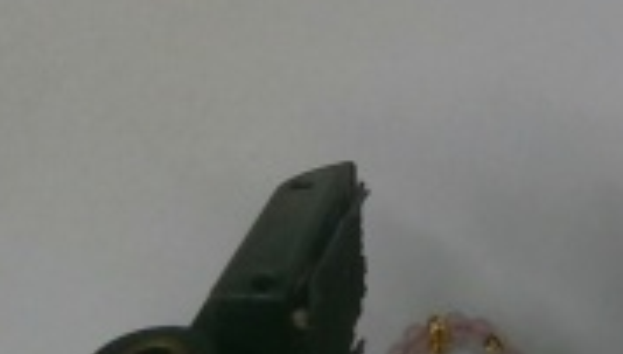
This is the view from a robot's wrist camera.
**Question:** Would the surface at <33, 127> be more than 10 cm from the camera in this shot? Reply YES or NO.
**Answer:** YES

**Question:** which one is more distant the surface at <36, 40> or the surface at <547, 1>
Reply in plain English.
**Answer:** Of the surface at <36, 40> and the surface at <547, 1>, the one sitting further away is the surface at <36, 40>.

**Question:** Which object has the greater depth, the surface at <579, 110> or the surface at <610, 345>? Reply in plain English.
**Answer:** Given the surface at <579, 110> and the surface at <610, 345>, the farther one from the lens is the surface at <579, 110>.

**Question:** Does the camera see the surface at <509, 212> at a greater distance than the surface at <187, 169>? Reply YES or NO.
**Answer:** NO

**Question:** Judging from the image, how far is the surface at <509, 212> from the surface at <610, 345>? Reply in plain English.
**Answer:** Measured in 3D, the distance from the surface at <509, 212> to the surface at <610, 345> is 3.2 cm.

